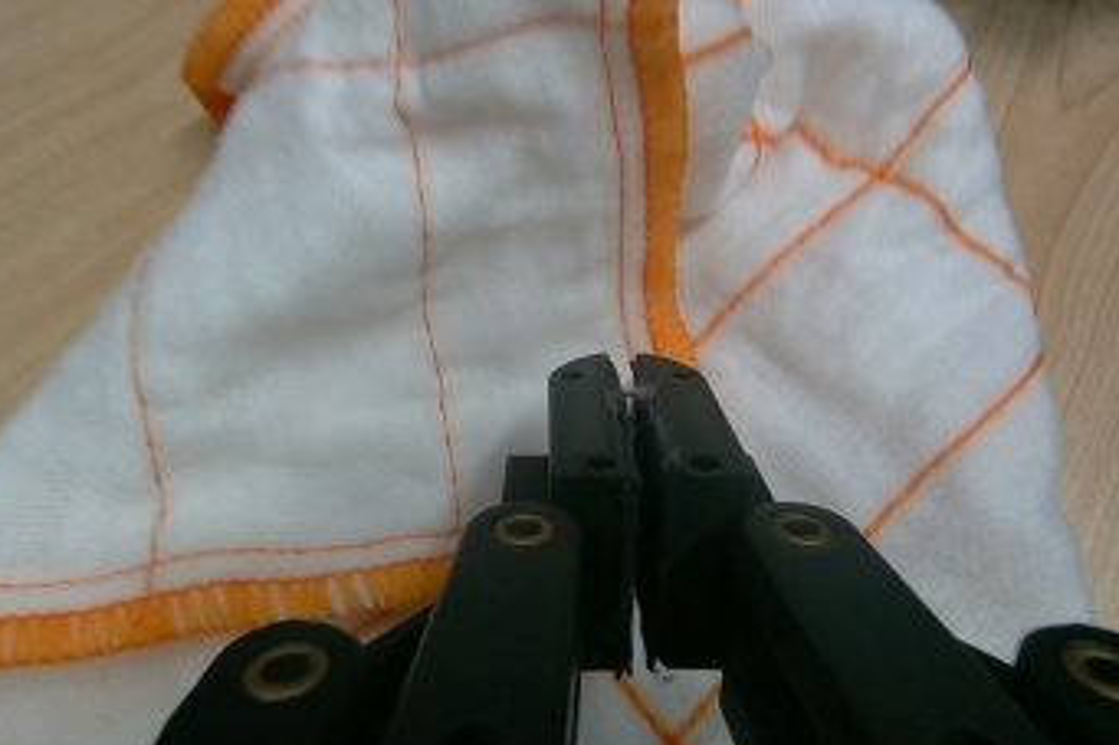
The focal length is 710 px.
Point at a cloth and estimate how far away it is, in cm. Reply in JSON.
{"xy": [526, 185], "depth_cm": 12.4}
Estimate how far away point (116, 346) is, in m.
0.11
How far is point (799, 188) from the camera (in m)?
0.14
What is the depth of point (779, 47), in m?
0.14
